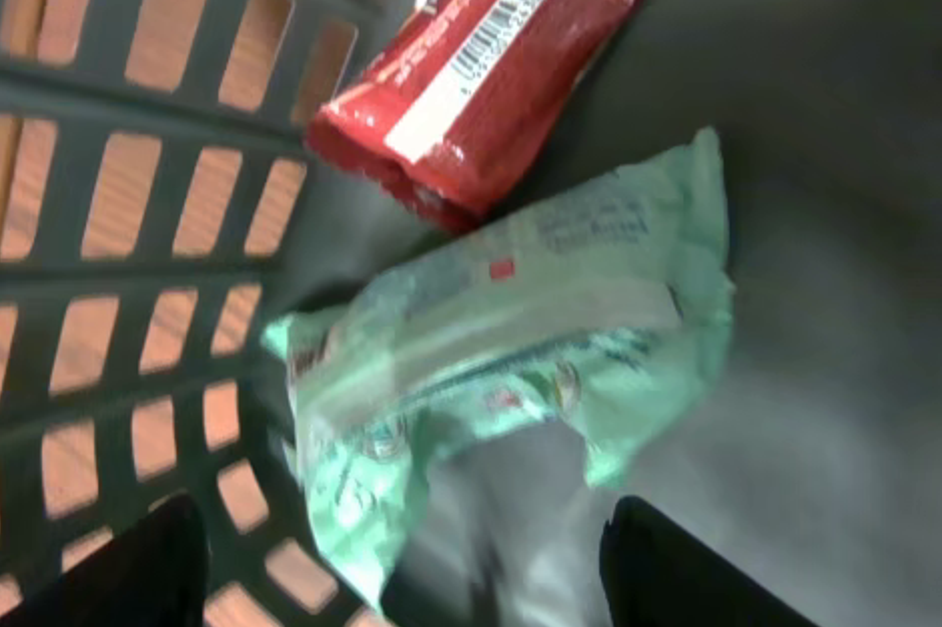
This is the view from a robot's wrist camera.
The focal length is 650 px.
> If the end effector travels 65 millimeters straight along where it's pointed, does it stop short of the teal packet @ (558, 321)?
No.
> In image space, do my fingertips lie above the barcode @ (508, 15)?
No.
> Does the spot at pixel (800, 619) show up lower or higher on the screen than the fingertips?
Lower.
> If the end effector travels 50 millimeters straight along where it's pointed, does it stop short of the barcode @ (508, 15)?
Yes.
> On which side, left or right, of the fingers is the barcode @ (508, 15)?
Right.
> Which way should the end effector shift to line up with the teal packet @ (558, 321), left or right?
Right.
